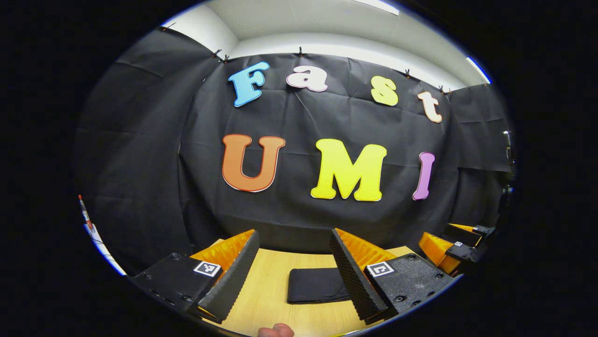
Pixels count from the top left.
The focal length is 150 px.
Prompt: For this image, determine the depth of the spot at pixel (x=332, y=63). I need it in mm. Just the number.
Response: 614

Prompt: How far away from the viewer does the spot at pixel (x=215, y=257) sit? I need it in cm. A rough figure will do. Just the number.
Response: 8

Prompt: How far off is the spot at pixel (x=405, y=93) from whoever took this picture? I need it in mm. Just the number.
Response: 605

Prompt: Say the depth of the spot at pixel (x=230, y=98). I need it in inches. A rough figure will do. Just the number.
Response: 25

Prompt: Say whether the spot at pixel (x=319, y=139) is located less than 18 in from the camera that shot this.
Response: no

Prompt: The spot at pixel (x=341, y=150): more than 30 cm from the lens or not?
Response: yes

